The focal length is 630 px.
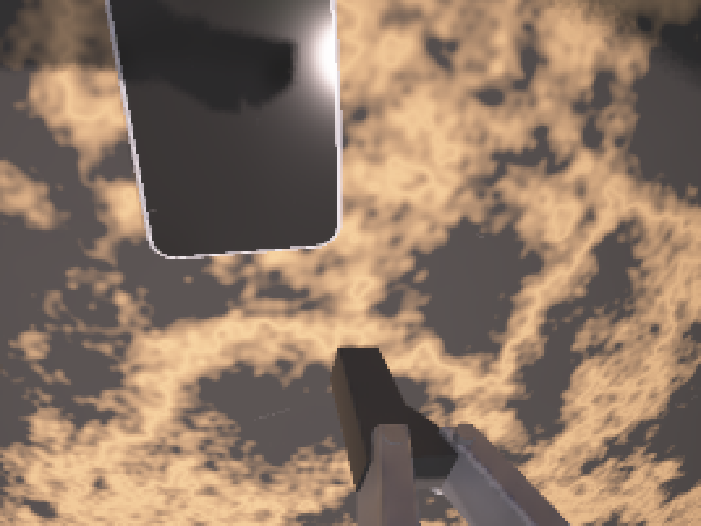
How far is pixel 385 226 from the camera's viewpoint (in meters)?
0.26

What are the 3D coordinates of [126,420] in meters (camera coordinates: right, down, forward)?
(-0.109, 0.079, 0.293)

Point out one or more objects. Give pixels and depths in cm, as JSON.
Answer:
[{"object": "phone", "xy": [223, 32], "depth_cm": 19.2}]

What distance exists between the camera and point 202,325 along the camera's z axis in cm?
26.7

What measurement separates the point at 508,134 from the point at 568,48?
0.138ft

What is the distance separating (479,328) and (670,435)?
20.3 cm

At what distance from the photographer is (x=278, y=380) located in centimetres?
29.3

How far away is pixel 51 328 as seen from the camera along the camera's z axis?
25.4cm

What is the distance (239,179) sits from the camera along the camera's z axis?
0.22m

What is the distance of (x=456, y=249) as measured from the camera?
26.8 centimetres

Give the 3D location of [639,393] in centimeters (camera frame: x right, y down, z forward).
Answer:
(17.8, 7.5, 35.2)

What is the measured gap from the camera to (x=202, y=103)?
204mm

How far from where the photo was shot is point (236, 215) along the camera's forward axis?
231 millimetres
